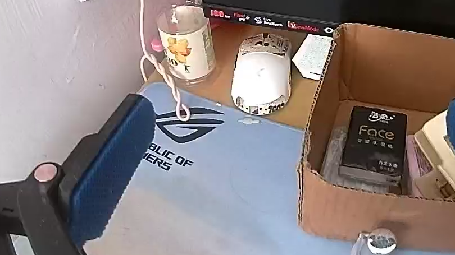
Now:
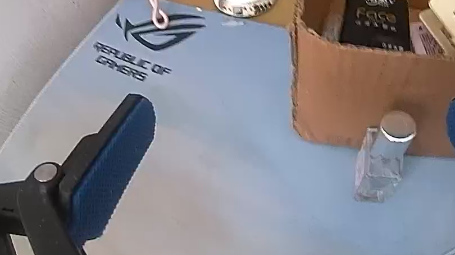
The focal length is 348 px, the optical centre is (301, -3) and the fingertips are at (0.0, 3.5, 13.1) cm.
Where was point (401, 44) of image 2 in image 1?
[396, 161]
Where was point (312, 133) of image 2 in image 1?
[313, 228]
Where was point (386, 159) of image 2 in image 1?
out of view
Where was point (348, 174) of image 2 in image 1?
out of view
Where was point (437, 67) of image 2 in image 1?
[418, 203]
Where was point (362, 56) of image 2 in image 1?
[354, 195]
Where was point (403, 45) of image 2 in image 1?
[397, 162]
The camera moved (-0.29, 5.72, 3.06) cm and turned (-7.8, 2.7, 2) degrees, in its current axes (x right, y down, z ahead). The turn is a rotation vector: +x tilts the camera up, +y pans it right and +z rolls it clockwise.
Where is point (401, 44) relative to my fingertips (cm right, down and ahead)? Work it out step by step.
Match in image 1: (396, 161)
Lens distortion: too large to triangulate
Depth by eye ≈ 22.3 cm
Right of the camera ≈ 6.6 cm
Down from the camera ≈ 3.1 cm
From the fingertips = (right, down, depth) − fingertips = (6.6, 3.1, 22.3) − (0.0, 3.5, 13.1) = (6.6, -0.4, 9.2) cm
Between the fingers? no
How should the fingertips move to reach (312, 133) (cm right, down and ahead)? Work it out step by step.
Match in image 1: (313, 228)
Lens distortion: too large to triangulate
Depth by eye ≈ 21.2 cm
Right of the camera ≈ 0.7 cm
Down from the camera ≈ 8.7 cm
From the fingertips = (right, down, depth) − fingertips = (0.7, 8.7, 21.2) − (0.0, 3.5, 13.1) = (0.7, 5.2, 8.1) cm
Between the fingers? no
